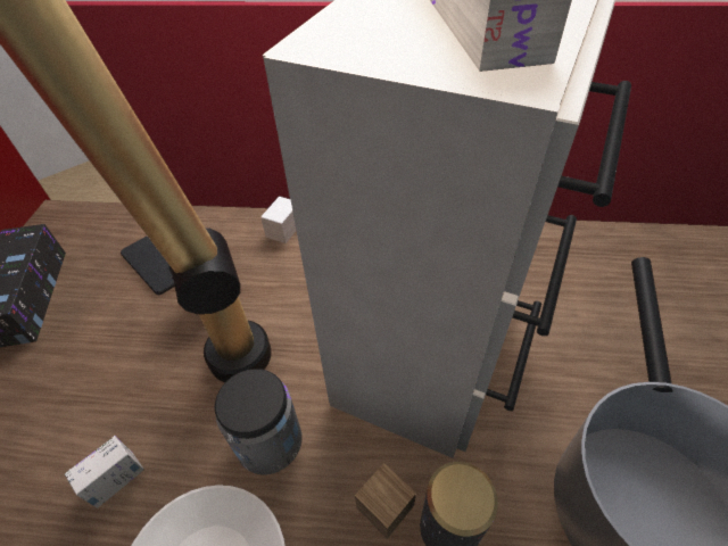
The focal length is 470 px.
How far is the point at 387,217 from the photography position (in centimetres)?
33.6

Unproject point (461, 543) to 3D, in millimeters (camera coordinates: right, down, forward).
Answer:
(91, 253, 440)

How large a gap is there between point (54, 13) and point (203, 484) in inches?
19.77

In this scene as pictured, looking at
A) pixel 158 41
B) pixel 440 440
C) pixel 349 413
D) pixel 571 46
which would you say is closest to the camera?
pixel 571 46

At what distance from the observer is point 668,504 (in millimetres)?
537

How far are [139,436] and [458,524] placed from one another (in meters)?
0.425

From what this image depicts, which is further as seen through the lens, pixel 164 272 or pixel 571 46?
pixel 164 272

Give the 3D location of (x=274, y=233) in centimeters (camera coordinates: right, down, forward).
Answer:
(-15.9, -7.0, 83.5)

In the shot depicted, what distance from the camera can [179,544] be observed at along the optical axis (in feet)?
1.722

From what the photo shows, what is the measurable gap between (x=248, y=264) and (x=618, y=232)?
0.656m

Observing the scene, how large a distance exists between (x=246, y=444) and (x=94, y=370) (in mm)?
325

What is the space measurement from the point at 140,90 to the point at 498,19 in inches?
38.87

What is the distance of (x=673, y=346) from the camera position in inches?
26.71

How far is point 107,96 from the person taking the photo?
0.363 m

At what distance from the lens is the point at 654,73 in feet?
2.917

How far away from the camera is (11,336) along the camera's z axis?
0.699 meters

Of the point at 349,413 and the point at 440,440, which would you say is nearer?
the point at 440,440

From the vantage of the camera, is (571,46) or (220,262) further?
(220,262)

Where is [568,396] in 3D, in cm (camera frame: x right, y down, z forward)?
(27.5, 16.6, 63.2)

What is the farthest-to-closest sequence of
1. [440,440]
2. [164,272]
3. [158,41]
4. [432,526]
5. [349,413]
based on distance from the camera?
1. [158,41]
2. [164,272]
3. [349,413]
4. [440,440]
5. [432,526]

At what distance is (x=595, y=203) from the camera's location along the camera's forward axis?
12.32 inches

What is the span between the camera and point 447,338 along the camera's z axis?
1.338 ft

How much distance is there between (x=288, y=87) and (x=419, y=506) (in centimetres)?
47.8
